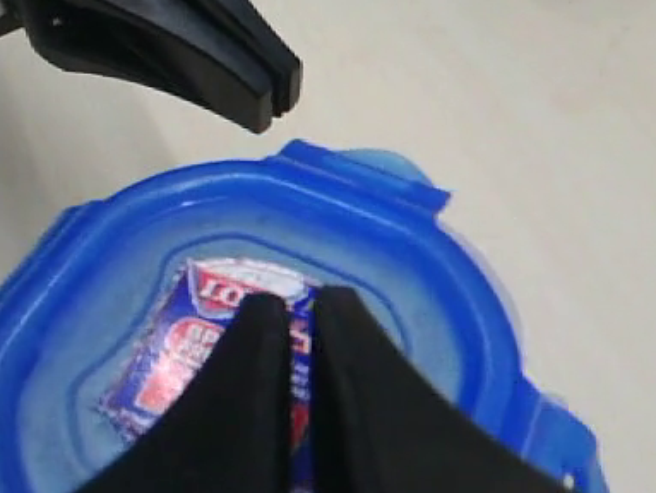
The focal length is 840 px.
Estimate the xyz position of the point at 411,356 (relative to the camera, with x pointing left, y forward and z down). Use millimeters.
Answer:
(-13, 141, 18)

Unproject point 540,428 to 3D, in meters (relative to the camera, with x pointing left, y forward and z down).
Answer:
(-0.032, 0.136, 0.027)

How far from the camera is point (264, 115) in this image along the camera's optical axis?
7.86 inches

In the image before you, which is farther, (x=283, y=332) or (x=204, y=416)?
(x=283, y=332)

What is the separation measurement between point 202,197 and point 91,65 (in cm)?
8.7

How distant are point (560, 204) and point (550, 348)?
71mm

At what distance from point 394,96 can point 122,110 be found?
13.6 centimetres

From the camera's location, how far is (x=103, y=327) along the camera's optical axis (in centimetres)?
14.4

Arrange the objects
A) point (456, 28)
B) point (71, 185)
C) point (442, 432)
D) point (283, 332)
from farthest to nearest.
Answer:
1. point (456, 28)
2. point (71, 185)
3. point (283, 332)
4. point (442, 432)

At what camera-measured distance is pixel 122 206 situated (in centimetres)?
15.4

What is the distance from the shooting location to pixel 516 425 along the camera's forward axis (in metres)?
0.14

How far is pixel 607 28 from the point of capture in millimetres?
446

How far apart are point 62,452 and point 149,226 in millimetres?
43

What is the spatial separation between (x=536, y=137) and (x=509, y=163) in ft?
0.07

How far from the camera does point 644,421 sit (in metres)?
0.33

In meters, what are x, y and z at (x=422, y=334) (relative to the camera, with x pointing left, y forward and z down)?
(-0.015, 0.143, 0.014)

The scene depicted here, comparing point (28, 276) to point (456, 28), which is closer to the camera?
point (28, 276)

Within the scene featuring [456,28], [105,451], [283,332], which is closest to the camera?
[283,332]

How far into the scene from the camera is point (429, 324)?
144 millimetres

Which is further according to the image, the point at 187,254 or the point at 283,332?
the point at 187,254

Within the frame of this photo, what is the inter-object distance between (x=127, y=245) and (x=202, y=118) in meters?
0.27

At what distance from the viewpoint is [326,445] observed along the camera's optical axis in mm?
99

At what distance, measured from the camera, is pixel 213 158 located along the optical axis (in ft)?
1.29
